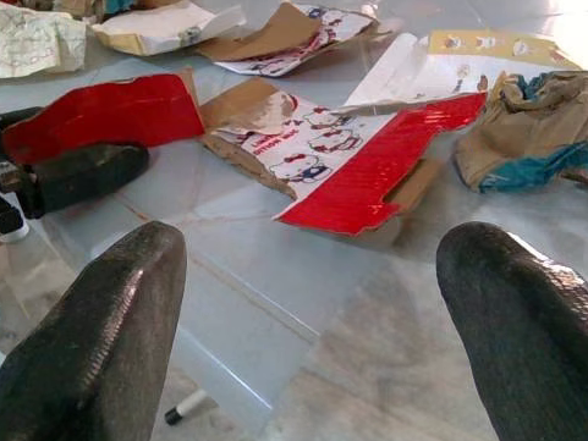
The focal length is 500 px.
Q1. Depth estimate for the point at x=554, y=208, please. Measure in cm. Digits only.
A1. 23.3

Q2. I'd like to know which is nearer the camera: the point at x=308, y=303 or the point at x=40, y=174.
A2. point at x=308, y=303

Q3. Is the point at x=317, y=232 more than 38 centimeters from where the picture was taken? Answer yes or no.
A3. No

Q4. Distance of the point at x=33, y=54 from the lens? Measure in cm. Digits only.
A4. 39.6

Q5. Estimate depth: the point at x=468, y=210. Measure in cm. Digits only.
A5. 23.4

